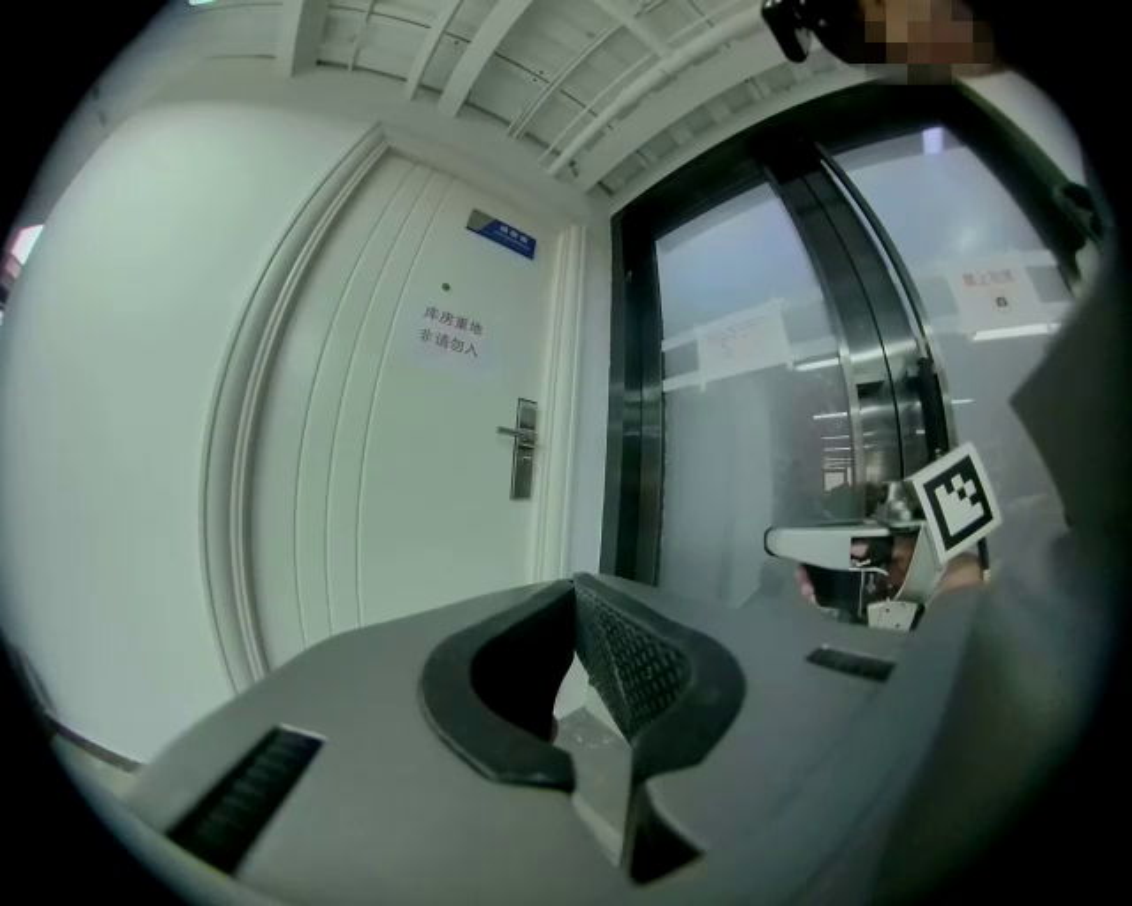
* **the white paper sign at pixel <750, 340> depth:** 82.8 cm.
